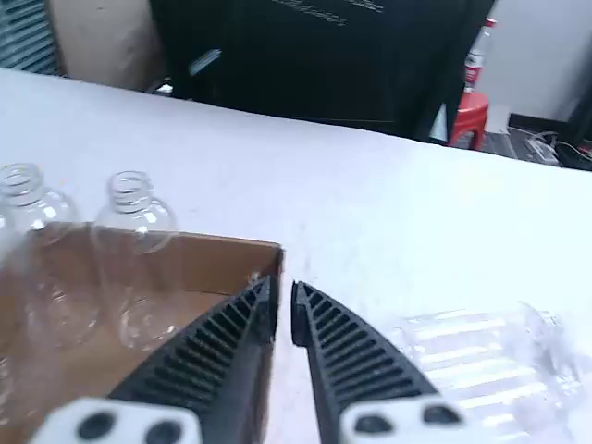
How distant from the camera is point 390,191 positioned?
464mm

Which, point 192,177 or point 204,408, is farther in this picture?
point 192,177

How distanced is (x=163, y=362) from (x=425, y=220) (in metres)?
0.38

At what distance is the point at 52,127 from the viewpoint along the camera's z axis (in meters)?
0.46

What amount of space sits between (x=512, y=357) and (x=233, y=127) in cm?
38.1

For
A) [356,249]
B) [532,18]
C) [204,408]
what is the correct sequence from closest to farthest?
[204,408] → [356,249] → [532,18]

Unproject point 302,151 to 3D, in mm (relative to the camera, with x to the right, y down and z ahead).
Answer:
(-1, -85, 496)

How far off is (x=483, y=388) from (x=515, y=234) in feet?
0.66

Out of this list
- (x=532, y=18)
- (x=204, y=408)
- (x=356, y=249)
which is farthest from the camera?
(x=532, y=18)

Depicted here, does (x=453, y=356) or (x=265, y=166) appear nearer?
(x=453, y=356)

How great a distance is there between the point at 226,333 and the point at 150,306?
218mm

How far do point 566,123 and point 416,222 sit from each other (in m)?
1.96

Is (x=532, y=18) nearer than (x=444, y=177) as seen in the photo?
No

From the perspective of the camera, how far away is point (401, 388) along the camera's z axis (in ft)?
0.28

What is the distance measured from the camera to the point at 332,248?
1.266 ft

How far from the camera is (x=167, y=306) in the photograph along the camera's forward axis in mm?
310

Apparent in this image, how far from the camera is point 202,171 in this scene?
0.44 metres

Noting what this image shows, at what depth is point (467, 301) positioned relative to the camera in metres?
0.37

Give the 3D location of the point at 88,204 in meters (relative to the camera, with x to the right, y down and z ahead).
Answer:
(-0.198, -0.016, 0.386)

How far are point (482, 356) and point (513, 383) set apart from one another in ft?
0.09

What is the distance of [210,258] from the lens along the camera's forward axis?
1.016 ft

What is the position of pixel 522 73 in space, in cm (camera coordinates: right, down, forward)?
(101.7, -69.3, 194.9)

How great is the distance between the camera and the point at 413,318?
34.4 cm
